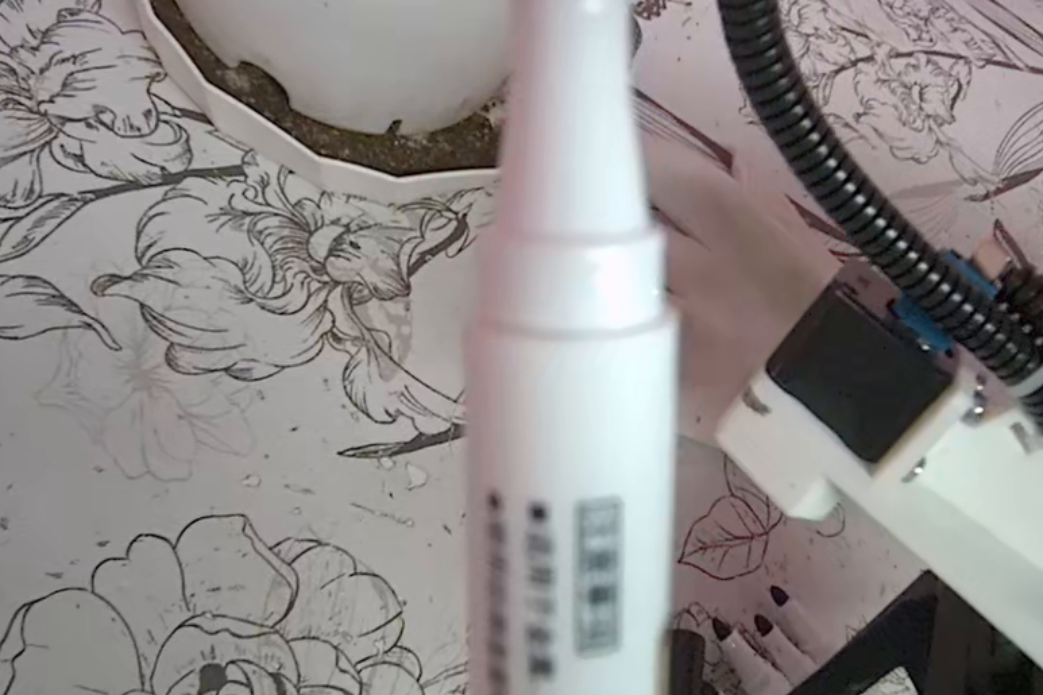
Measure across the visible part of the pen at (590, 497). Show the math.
Actual size ≈ 1.3 cm
Endpoints: (468, 497), (671, 497)
Apparent size = 671 − 468 = 203 px
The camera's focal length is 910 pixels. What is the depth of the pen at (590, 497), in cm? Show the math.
Depth = focal length × actual size ÷ apparent size = 910 × 1.3 ÷ 203 = 5.8 cm
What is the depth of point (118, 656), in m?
0.222
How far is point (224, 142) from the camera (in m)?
0.293
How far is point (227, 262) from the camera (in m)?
0.276
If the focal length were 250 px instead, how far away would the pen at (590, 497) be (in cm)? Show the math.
Depth = focal length × actual size ÷ apparent size = 250 × 1.3 ÷ 203 = 1.6 cm
